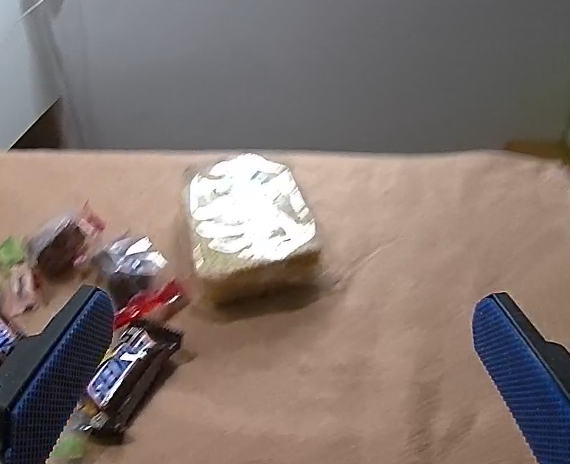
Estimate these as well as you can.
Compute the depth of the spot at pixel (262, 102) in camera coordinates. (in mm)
812 millimeters.
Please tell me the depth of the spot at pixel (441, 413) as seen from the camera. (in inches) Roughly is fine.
8 inches.
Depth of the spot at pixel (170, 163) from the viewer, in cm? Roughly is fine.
40 centimeters.
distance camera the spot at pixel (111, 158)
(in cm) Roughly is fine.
41 centimeters.
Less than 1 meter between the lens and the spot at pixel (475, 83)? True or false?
True.
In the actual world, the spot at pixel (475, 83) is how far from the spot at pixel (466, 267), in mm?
590 millimeters.
